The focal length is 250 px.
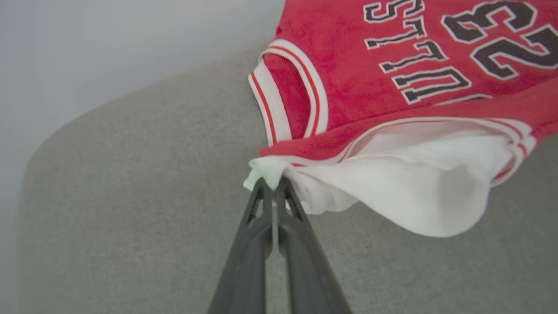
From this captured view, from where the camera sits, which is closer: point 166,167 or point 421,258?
point 421,258

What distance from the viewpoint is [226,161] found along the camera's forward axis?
0.249 m

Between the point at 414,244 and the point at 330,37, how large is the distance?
21.8 centimetres

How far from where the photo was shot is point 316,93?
251mm

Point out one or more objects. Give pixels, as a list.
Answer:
- white sleeve [420, 194]

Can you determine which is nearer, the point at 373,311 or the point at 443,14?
the point at 373,311

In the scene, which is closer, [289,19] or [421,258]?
[421,258]

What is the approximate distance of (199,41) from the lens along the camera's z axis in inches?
15.07

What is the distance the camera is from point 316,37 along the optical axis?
0.879ft

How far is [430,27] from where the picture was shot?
252 mm

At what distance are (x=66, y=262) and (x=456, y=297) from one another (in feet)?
1.200

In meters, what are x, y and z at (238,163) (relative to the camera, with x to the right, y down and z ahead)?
(-0.040, 0.007, 0.245)

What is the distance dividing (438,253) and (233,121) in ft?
0.717

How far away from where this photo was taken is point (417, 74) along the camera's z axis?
232mm

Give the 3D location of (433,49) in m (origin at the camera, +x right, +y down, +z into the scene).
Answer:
(0.155, -0.108, 0.241)

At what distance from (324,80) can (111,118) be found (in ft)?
0.910

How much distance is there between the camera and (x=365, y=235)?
198 mm

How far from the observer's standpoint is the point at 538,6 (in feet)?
0.757
